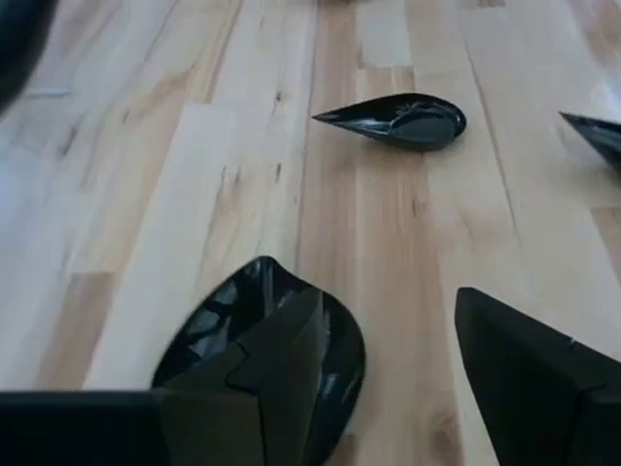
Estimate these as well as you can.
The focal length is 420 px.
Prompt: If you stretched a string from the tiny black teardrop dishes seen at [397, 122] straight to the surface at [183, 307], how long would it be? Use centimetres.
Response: 17.2

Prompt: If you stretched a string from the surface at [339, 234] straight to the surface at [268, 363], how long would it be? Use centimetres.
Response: 17.9

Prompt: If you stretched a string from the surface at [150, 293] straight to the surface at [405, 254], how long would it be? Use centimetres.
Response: 14.4

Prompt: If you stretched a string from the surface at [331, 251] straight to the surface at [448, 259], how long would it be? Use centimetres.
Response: 6.5

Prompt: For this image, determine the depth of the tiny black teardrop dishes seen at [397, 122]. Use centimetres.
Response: 26.9

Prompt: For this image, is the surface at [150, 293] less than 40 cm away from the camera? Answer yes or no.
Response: yes

